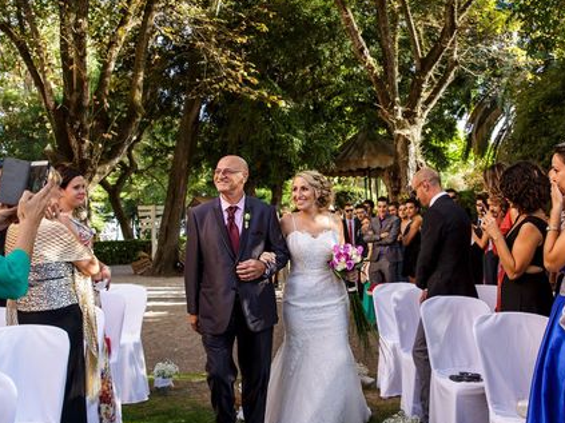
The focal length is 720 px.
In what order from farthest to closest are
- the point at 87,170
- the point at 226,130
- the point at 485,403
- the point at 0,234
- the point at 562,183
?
1. the point at 226,130
2. the point at 87,170
3. the point at 0,234
4. the point at 485,403
5. the point at 562,183

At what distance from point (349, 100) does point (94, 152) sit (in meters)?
12.0

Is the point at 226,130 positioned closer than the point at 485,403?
No

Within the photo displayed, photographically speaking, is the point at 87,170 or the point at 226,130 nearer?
the point at 87,170

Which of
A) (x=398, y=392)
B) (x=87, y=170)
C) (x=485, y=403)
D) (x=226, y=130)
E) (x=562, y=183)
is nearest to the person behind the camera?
(x=562, y=183)

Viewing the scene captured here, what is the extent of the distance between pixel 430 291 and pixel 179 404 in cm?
275

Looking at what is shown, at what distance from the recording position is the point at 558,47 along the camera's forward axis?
11920mm

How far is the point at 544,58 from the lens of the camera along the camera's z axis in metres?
18.3

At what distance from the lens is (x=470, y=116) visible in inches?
1134

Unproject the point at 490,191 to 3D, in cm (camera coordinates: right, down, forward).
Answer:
(161, -15, 551)

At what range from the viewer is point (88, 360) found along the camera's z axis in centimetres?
510

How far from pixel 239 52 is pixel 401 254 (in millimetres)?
9802

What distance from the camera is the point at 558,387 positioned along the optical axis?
355 centimetres

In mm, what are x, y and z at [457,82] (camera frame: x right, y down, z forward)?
(6353, -4704, 25881)

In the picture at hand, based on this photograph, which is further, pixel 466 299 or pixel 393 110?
pixel 393 110

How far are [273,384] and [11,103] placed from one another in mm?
28754

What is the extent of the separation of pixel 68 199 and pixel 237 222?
121 centimetres

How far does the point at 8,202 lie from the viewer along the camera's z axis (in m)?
2.37

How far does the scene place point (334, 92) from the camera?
75.0 feet

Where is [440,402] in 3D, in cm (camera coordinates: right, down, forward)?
(113, 136, 514)

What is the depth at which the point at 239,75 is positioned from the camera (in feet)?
46.4

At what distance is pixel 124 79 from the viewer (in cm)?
1739

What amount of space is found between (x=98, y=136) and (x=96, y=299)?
8.32m
